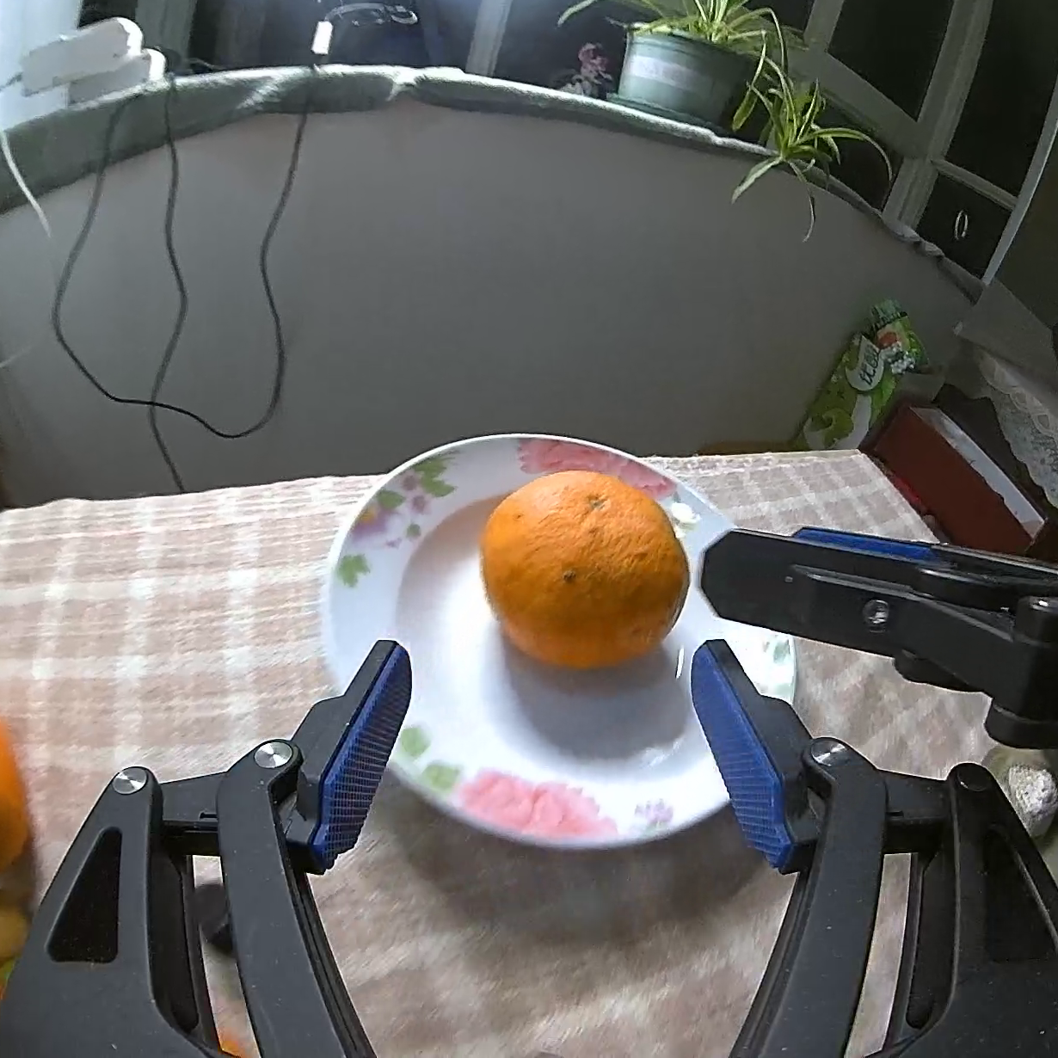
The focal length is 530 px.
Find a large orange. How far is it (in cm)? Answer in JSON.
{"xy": [584, 568], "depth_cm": 16.1}
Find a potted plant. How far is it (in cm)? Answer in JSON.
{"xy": [683, 70], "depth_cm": 40.9}
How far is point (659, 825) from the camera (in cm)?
13.2
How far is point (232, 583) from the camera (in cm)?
19.0
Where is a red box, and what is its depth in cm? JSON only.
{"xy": [950, 474], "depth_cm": 64.5}
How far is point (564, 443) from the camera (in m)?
0.248
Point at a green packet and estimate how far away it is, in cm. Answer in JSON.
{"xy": [864, 379], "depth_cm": 72.5}
